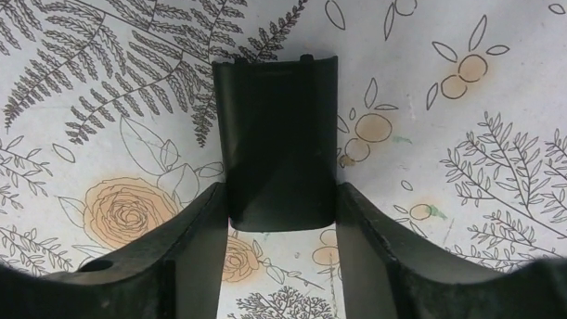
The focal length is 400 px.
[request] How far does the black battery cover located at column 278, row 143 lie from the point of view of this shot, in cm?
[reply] The black battery cover located at column 278, row 143 has a depth from the camera of 13 cm.
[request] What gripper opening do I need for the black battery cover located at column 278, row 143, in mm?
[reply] For the black battery cover located at column 278, row 143, the width is 38 mm.
